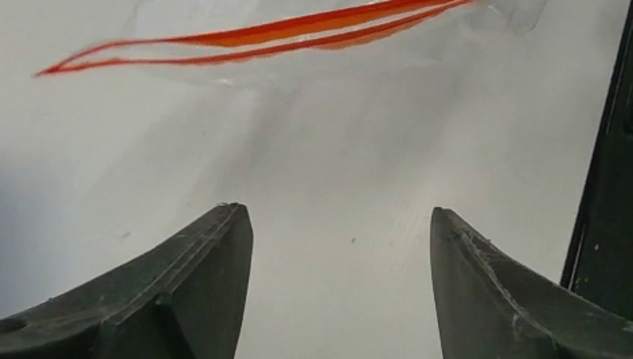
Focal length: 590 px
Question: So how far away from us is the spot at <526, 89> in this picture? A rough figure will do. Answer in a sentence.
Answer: In this image, the depth of the spot at <526, 89> is roughly 20 inches.

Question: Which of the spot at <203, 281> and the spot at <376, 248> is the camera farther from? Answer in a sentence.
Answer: Out of the spot at <203, 281> and the spot at <376, 248>, the one further from the camera is the spot at <376, 248>.

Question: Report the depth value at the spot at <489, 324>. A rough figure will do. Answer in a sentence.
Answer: In this image, the depth of the spot at <489, 324> is roughly 3 inches.

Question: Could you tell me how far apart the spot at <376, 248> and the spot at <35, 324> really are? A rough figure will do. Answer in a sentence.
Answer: The spot at <35, 324> lies at a distance from the spot at <376, 248> of about 14 inches.

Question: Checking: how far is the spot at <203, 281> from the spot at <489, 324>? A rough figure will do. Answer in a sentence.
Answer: The spot at <489, 324> lies at a distance from the spot at <203, 281> of about 2 inches.

